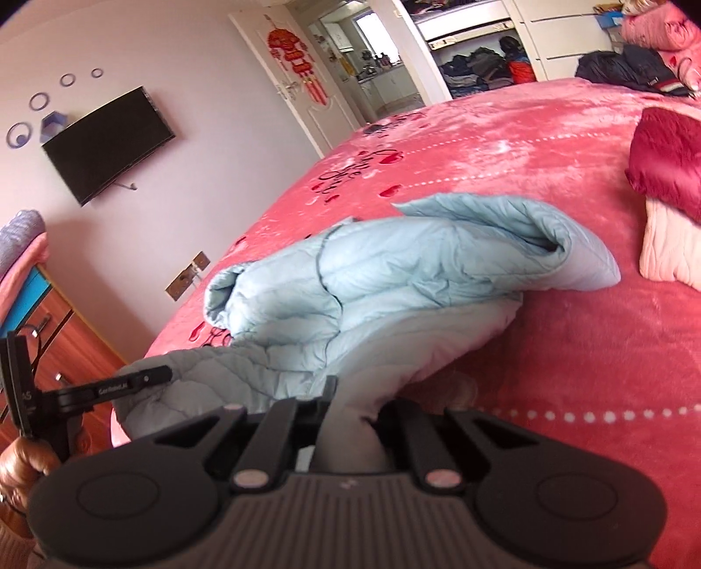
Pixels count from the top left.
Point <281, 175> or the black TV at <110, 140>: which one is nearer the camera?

the black TV at <110, 140>

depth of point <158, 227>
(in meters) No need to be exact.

1.47 m

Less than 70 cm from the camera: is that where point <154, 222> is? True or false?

false

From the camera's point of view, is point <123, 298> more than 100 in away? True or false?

false

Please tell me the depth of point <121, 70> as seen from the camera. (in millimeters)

1149 mm

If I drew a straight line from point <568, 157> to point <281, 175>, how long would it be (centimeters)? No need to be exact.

207 cm

